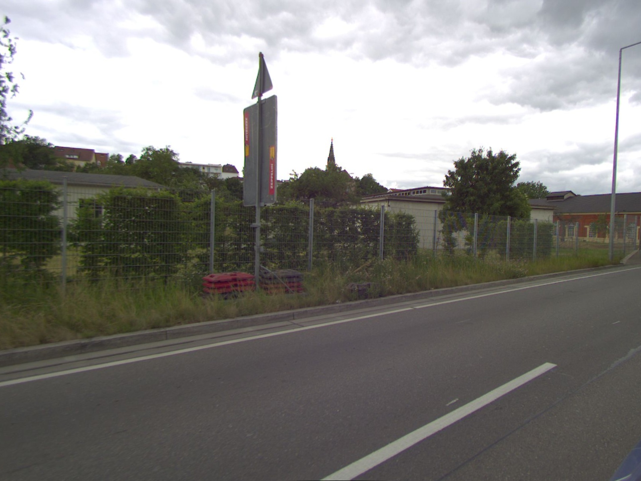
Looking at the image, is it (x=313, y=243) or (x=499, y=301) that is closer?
(x=499, y=301)

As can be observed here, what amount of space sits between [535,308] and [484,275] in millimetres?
3880

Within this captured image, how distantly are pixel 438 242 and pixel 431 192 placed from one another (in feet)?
110

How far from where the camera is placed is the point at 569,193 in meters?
76.4

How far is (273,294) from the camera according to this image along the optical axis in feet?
24.9

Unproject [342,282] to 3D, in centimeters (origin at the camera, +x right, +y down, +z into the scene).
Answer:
(49, 87, 855)

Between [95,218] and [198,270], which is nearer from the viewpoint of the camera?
[95,218]

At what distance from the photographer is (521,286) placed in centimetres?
1127

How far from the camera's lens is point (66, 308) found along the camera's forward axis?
5.67 m

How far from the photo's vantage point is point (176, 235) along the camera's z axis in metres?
8.77

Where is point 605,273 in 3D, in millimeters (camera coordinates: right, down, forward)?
(11302, 1270, 15268)

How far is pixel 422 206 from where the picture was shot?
38.5 m

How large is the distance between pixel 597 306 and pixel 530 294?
1650mm

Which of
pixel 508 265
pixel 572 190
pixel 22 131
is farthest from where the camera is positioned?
pixel 572 190

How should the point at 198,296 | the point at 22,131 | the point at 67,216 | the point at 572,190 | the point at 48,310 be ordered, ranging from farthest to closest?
1. the point at 572,190
2. the point at 22,131
3. the point at 198,296
4. the point at 67,216
5. the point at 48,310

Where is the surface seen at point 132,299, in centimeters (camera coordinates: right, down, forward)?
(-298, 90, 648)

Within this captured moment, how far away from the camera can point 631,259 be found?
21.7 metres

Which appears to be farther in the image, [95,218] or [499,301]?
[499,301]

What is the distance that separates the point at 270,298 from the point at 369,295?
226 cm

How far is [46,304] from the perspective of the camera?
624 cm

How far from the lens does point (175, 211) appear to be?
29.3 ft

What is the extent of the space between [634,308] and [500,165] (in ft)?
77.3

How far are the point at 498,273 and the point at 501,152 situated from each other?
771 inches
